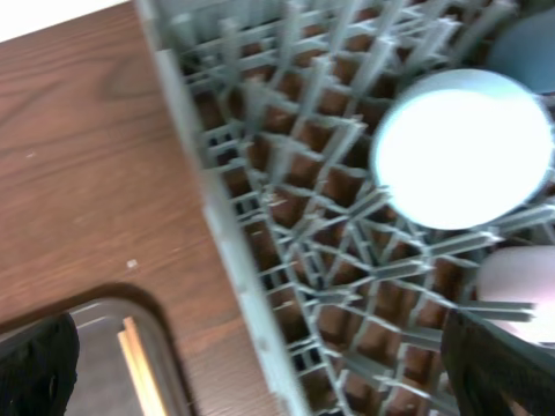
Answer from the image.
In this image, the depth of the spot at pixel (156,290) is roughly 31.5 cm.
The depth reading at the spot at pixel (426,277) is 32.4 cm.
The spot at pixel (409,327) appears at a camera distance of 30.9 cm.
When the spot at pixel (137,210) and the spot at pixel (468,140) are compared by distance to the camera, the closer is the spot at pixel (468,140).
